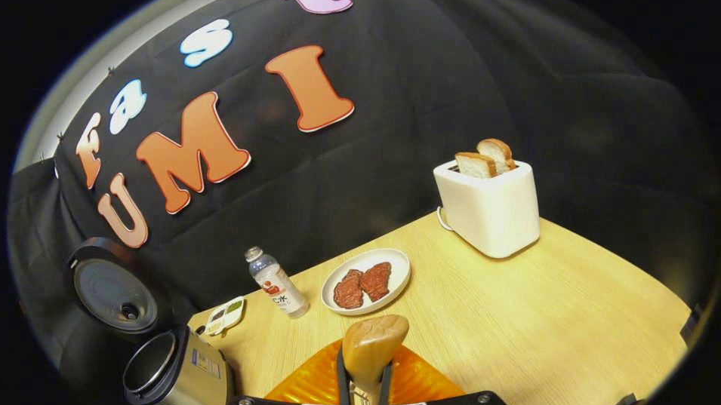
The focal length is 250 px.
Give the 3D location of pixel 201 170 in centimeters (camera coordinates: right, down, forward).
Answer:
(-47.7, -12.7, 61.4)

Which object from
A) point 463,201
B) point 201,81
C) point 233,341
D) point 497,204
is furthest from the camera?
point 201,81

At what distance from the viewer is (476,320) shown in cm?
27.5

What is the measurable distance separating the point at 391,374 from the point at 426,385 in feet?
0.06

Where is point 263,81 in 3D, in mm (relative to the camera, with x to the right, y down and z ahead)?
(-270, -404, 574)

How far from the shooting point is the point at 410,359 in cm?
9.8

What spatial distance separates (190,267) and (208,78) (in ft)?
2.41

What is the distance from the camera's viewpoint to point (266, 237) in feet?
2.29

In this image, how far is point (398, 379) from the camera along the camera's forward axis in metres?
0.08

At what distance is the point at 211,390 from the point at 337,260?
0.51 metres

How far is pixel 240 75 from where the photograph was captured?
0.56 metres

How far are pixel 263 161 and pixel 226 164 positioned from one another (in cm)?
11.4

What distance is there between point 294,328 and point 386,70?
78.3cm

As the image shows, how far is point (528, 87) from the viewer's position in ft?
1.63

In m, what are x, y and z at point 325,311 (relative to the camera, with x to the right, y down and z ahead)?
(-0.073, 0.255, 0.451)

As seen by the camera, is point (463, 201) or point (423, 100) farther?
point (423, 100)

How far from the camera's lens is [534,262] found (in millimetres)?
317

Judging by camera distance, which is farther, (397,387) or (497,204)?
(497,204)

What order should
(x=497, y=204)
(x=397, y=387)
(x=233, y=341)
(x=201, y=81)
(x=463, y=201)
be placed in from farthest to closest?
1. (x=201, y=81)
2. (x=233, y=341)
3. (x=463, y=201)
4. (x=497, y=204)
5. (x=397, y=387)

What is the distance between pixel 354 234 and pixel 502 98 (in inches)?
27.82

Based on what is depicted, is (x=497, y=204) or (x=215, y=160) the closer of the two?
(x=497, y=204)

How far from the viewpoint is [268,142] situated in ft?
2.05

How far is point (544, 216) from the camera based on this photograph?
2.131ft
